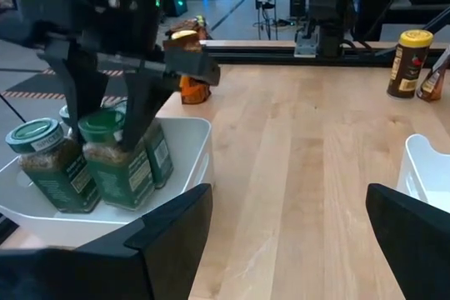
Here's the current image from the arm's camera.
A scanner reads this picture one horizontal line at a time, beginning with the top line. Which of the green lid located at x=38, y=134 or the yellow lid located at x=416, y=37 does it reach first? the yellow lid
Suppose the image were accidentally flipped horizontally. Would the yellow lid located at x=416, y=37 then show up to the left or right of the green-lidded spice jar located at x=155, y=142? left
If the green lid located at x=38, y=134 tows the green-lidded spice jar behind it, which way is the pair heading in the image, right or left? left
If the green lid located at x=38, y=134 slid into the yellow lid located at x=416, y=37, which way would the yellow lid located at x=416, y=37 get knocked from the camera's view, right or left? right
